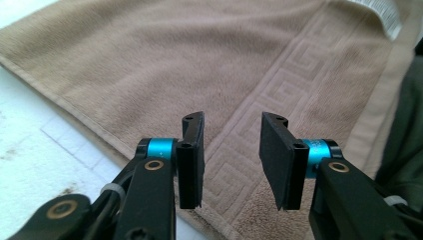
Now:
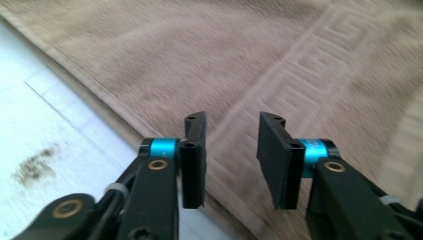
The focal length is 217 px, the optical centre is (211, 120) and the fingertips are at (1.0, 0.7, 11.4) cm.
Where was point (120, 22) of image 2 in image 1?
[115, 69]
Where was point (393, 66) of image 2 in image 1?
[344, 92]
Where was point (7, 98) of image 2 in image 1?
[28, 145]
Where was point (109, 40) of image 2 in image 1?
[107, 87]
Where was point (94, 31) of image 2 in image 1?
[94, 79]
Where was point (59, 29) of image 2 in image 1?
[64, 80]
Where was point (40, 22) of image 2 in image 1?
[48, 75]
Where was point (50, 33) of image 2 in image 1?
[57, 84]
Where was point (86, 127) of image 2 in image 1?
[97, 166]
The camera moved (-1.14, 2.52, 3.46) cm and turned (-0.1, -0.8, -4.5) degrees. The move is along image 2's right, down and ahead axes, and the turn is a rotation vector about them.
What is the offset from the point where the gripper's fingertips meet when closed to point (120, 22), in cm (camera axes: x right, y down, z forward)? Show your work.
In image 1: (115, 69)
Lens distortion: small
With the camera's turn undone = (115, 69) rotated by (0.1, 0.8, 4.5) degrees = (123, 62)
Disparity in y = 62 − 22 = 40 px
Pixels from centre = 62 − 120 = -58 px
Depth = (focal length × move down − pixels from centre × move ahead) ÷ disparity = (217 × 2.52 − (-58) × 3.46) ÷ 40 = (546.84 − (-200.68)) ÷ 40 = 747.52 ÷ 40 = 18.7 cm
Right of the camera = (x − centre x) × depth ÷ focal length = (120 − 211) × 18.7 ÷ 217 = -7.8 cm
Down from the camera = (y − centre y) × depth ÷ focal length = (22 − 120) × 18.7 ÷ 217 = -8.4 cm
From the fingertips = (right, down, depth) − fingertips = (-7.8, -8.4, 18.7) − (1.0, 0.7, 11.4) = (-8.8, -9.1, 7.3) cm
Between the fingers? no
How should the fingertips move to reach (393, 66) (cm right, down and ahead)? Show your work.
In image 1: (344, 92)
Lens distortion: small
With the camera's turn undone = (344, 92) rotated by (0.1, 0.8, 4.5) degrees = (350, 102)
Disparity in x = 350 − 393 = -43 px
Pixels from centre = 350 − 211 = 139 px
Depth = (focal length × move right − pixels from centre × move ahead) ÷ disparity = (217 × (-1.14) − 139 × 3.46) ÷ (-43) = (-247.38 − 480.94) ÷ (-43) = -728.32 ÷ (-43) = 16.9 cm
Right of the camera = (x − centre x) × depth ÷ focal length = (393 − 211) × 16.9 ÷ 217 = 14.2 cm
Down from the camera = (y − centre y) × depth ÷ focal length = (66 − 120) × 16.9 ÷ 217 = -4.2 cm
From the fingertips = (right, down, depth) − fingertips = (14.2, -4.2, 16.9) − (1.0, 0.7, 11.4) = (13.2, -4.9, 5.5) cm
Between the fingers? no
